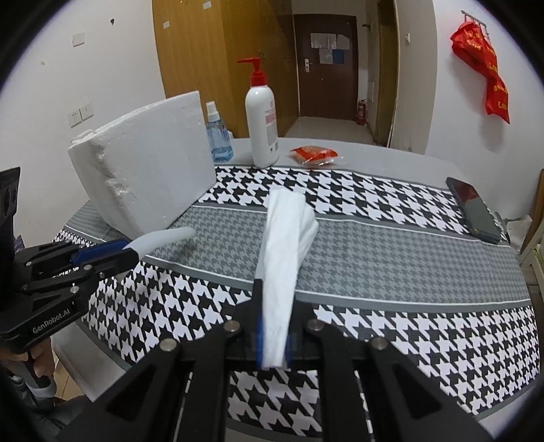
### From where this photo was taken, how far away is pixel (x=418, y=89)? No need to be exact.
89 centimetres

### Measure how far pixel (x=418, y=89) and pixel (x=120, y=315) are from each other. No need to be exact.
171 centimetres

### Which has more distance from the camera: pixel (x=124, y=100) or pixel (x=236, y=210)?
pixel (x=124, y=100)

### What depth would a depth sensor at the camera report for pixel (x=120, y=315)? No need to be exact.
17 centimetres

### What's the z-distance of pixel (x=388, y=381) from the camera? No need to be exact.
4 centimetres

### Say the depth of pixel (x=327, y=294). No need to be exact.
18 centimetres

